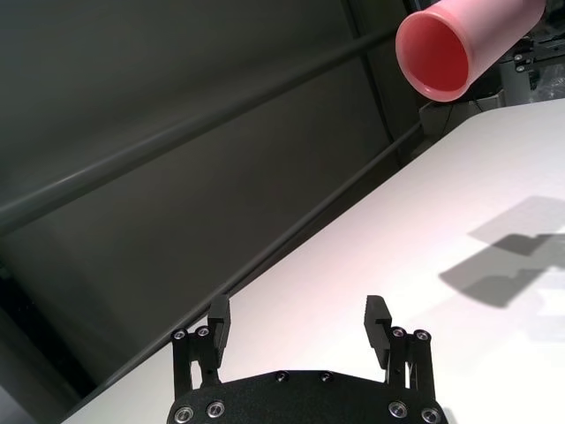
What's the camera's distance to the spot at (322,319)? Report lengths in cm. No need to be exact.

approximately 37 centimetres

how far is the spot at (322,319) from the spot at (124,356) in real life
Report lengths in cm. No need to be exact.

approximately 68 centimetres

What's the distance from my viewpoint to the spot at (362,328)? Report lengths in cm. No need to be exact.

approximately 34 centimetres

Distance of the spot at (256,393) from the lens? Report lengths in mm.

approximately 102 millimetres

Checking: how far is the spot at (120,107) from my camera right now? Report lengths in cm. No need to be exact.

approximately 84 centimetres

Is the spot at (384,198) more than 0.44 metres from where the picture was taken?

yes

